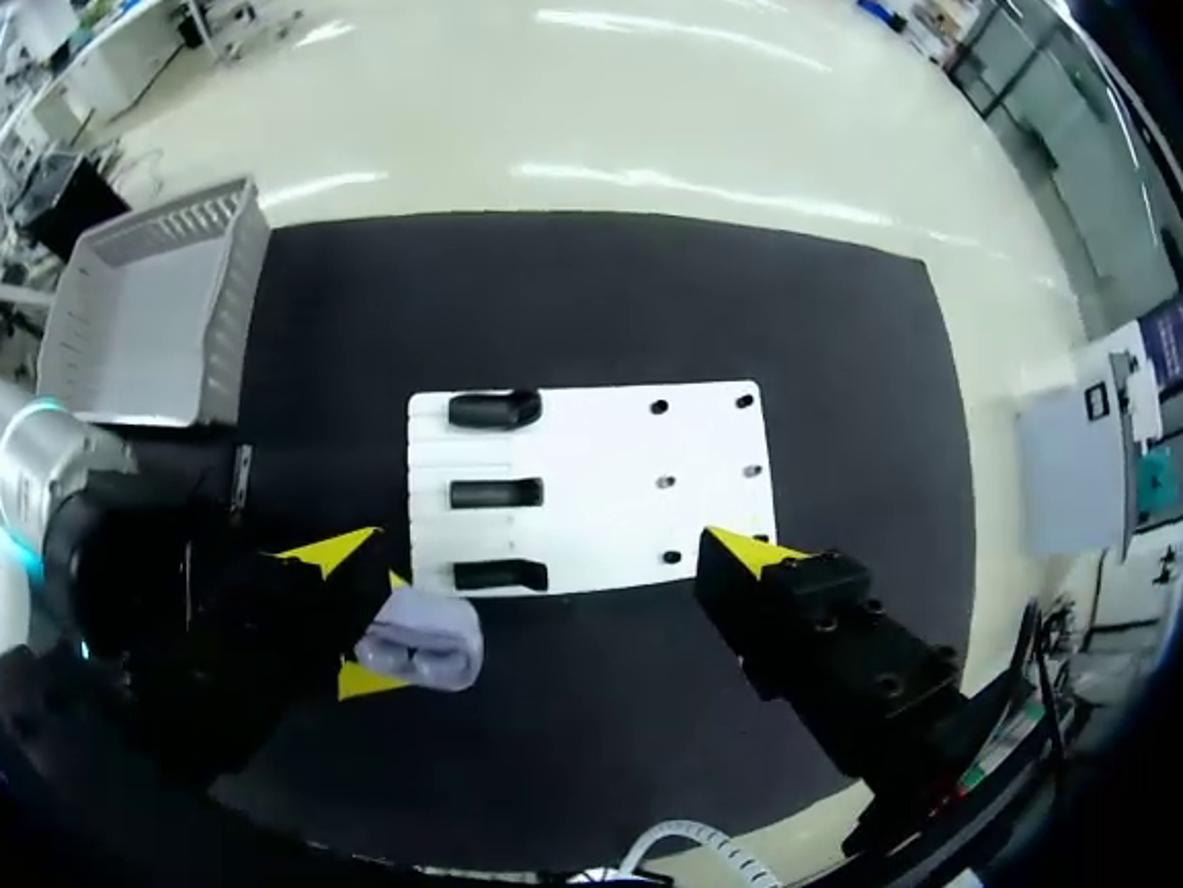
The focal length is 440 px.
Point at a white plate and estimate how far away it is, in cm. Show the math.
Pixel: (624, 470)
Endpoints: (586, 388), (594, 591)
Size in pixels = √((594 − 586)² + (591 − 388)²) = 203 px
Physical size ≈ 15.9 cm
Depth = focal length × physical size ÷ size in pixels = 440 × 15.9 ÷ 203 = 34.5 cm
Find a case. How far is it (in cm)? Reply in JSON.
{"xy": [429, 636], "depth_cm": 13.3}
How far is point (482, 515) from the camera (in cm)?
30.9
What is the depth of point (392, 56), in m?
0.249
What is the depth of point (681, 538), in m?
0.315
